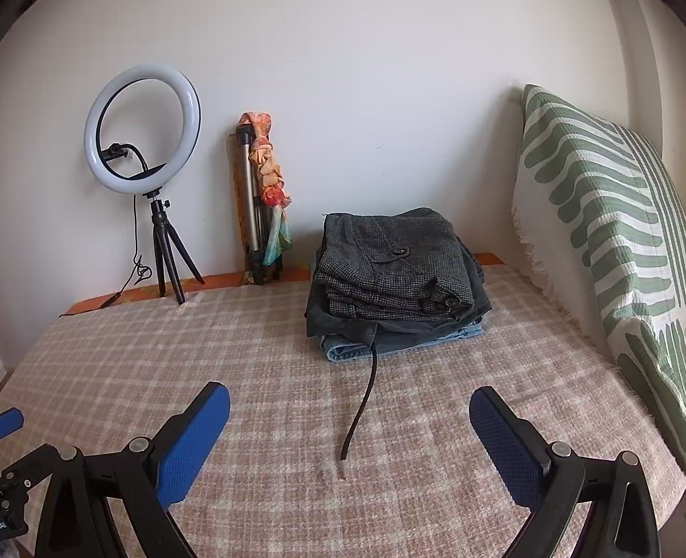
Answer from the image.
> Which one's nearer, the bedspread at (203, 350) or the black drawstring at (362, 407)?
the black drawstring
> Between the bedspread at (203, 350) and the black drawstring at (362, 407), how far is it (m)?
0.247 metres
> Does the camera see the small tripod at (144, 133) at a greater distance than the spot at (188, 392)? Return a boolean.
true
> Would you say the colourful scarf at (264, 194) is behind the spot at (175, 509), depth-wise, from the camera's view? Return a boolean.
true
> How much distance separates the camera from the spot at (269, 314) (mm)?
453 millimetres
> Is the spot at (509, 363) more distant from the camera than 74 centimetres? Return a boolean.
false
